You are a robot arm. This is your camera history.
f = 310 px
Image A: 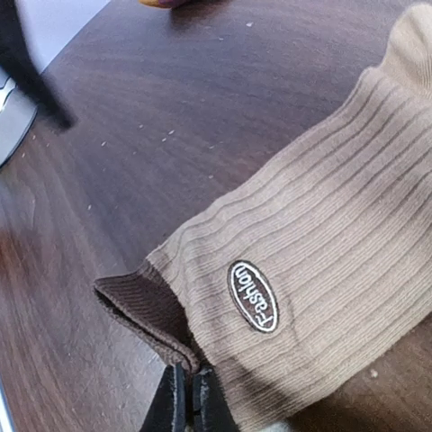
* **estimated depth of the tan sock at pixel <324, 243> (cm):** 9.1
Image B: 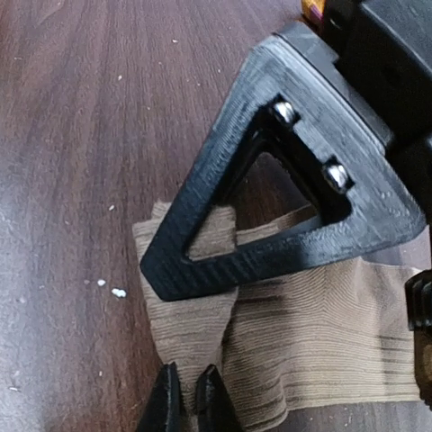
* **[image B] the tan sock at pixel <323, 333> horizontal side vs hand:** right
